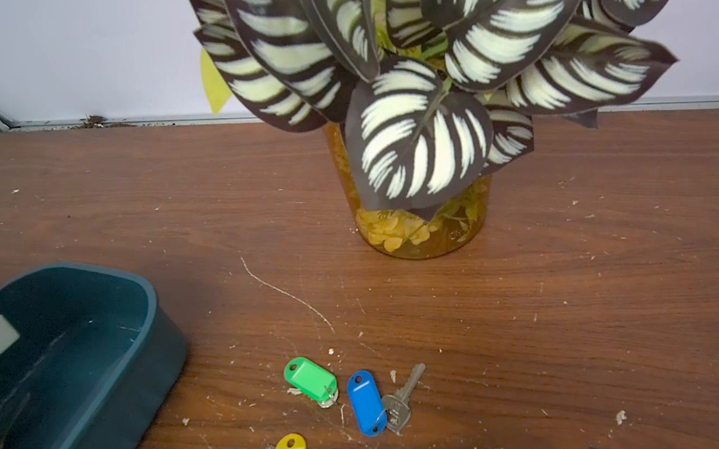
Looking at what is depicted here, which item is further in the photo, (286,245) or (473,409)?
(286,245)

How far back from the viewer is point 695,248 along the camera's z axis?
312mm

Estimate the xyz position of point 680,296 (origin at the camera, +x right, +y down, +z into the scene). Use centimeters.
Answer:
(27.4, 5.7, 28.3)

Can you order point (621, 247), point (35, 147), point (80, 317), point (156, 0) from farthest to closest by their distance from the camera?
1. point (35, 147)
2. point (156, 0)
3. point (80, 317)
4. point (621, 247)

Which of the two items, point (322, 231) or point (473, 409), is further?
point (322, 231)

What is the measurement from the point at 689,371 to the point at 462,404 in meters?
0.171

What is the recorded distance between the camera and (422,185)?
0.467 ft

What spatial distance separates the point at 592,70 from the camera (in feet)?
0.495

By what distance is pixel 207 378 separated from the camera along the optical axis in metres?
0.325

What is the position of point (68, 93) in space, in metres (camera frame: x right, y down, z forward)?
(-0.454, -0.187, 0.660)

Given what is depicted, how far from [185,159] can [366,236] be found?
0.355m

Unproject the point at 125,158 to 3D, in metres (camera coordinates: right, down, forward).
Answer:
(-0.358, -0.091, 0.628)

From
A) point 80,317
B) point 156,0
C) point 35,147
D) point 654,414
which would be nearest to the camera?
point 654,414

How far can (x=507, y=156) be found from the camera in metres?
0.203

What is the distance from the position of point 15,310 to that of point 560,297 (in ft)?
1.522

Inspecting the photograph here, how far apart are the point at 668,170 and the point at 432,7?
393 mm

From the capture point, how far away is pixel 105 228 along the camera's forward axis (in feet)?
1.671

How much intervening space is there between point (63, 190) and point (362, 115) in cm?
62.2

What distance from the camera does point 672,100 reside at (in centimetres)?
46.0

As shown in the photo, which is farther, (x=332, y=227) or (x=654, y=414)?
(x=332, y=227)

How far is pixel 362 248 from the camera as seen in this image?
15.54 inches

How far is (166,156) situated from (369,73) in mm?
562

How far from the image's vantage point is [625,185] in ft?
1.252
